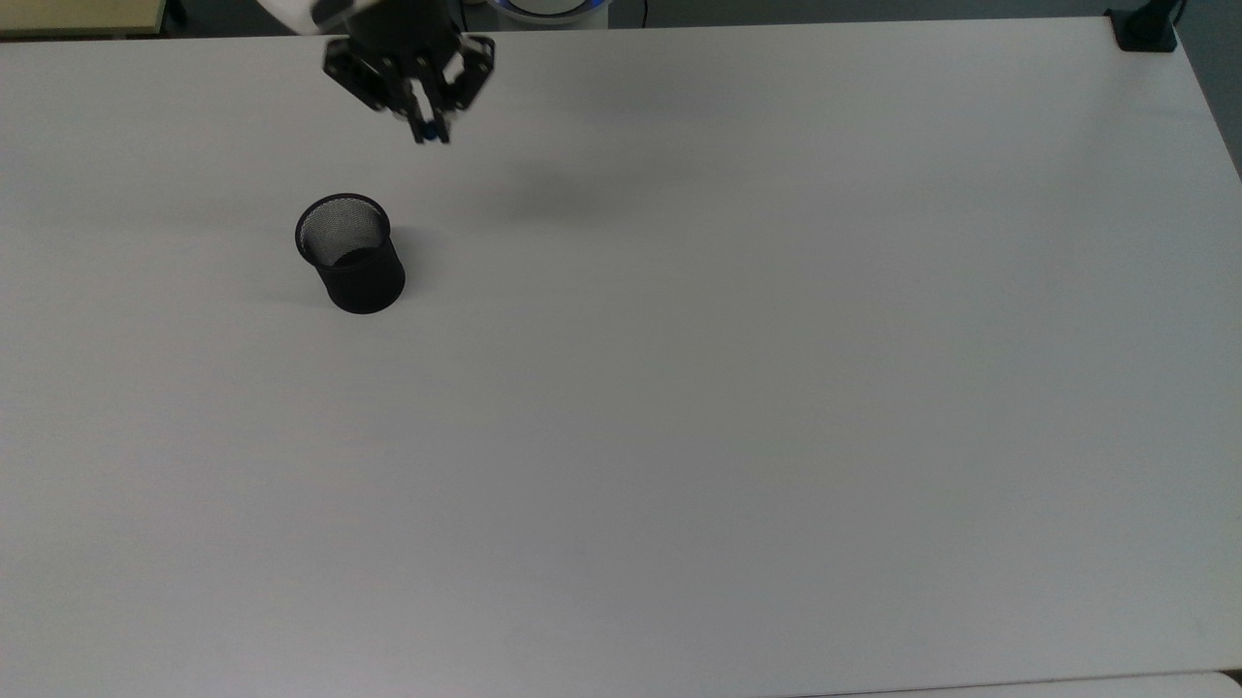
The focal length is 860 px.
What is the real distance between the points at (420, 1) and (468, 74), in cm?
9.4
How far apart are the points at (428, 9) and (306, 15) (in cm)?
9.3
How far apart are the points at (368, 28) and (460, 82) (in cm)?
11.6
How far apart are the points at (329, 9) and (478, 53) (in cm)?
14.1
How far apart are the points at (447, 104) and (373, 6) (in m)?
0.132
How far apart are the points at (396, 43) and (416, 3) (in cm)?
3.5
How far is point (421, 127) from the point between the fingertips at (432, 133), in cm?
1.0
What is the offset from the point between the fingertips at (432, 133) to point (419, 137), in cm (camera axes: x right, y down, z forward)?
-0.8, 0.6, -1.2
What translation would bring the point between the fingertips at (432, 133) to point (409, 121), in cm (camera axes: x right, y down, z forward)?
-1.2, -0.2, -3.1
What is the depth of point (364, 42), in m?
0.610
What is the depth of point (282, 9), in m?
0.530
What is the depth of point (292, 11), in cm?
52.8
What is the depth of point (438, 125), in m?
0.722
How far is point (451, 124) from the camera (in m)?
0.727
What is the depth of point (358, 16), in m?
0.587
